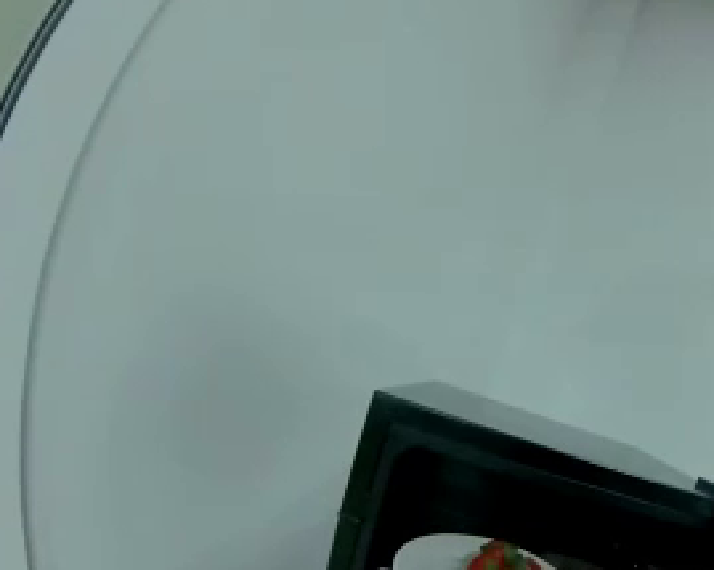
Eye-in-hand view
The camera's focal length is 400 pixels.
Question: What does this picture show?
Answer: It shows a pale, smooth surface with a curved edge on the left, and part of a dark box-like object with a white, rounded item and something red and green inside it.

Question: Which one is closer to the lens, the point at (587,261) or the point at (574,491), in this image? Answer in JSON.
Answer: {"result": "point at (574,491)"}

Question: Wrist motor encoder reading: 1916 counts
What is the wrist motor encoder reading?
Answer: 1916 counts

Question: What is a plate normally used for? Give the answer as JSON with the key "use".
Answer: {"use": "holding or serving food"}

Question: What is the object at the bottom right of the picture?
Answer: A dark, open box-like object

